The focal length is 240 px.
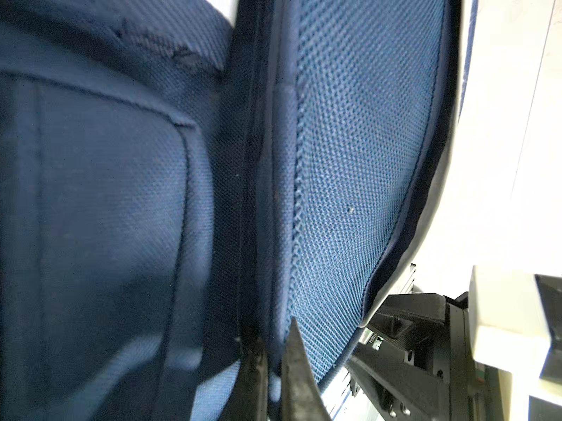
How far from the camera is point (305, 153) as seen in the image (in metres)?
0.068

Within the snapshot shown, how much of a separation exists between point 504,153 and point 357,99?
698 millimetres

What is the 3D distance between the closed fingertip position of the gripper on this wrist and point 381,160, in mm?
80

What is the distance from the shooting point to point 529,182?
0.543 metres

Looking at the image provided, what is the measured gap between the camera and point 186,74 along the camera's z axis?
0.205ft

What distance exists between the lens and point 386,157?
0.098 meters

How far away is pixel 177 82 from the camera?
62 mm

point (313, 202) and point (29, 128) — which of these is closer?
point (29, 128)

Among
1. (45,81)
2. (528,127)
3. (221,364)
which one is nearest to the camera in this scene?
(45,81)

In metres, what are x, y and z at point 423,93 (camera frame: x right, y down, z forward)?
(0.061, -0.047, 0.101)

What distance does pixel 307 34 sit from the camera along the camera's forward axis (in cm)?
5.6

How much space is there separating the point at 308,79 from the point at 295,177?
24mm

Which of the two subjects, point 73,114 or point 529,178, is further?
point 529,178

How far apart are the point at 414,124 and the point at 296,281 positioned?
0.274 ft

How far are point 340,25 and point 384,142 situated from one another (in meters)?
0.046

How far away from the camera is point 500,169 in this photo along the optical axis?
0.568 m

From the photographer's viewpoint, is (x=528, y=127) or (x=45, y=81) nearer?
(x=45, y=81)

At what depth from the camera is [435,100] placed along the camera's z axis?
0.109 m

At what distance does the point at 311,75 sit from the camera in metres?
0.060

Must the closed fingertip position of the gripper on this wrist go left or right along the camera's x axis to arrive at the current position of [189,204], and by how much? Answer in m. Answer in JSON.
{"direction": "left", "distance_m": 0.024}

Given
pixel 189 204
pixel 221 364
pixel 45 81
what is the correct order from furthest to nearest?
pixel 221 364, pixel 189 204, pixel 45 81

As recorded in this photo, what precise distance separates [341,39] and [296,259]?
0.061 metres

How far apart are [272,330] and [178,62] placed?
0.078 metres

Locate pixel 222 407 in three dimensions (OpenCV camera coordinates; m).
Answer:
(-0.023, 0.072, 0.094)

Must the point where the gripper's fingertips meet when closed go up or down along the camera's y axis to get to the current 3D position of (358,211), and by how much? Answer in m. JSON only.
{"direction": "up", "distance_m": 0.048}

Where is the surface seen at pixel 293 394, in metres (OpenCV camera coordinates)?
(0.003, 0.047, 0.066)

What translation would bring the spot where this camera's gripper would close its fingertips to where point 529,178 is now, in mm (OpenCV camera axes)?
(563, -116, 445)
